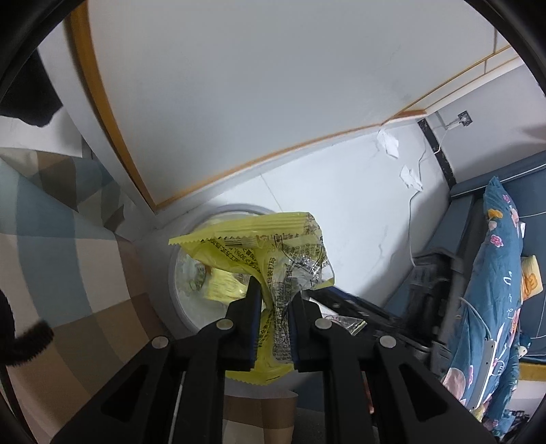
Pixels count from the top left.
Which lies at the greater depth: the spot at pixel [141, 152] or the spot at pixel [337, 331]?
The spot at pixel [141, 152].
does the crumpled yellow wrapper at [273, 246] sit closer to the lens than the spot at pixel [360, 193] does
Yep.
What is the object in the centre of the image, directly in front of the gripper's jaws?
It is a crumpled, partly transparent yellow wrapper.
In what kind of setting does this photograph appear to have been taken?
An indoor domestic room
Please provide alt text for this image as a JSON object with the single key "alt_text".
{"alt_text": "Wide-angle view of a black gripper at a crumpled yellow wrapper above a pale round dish, with checked fabric on the left and blue patterned fabric on the right."}
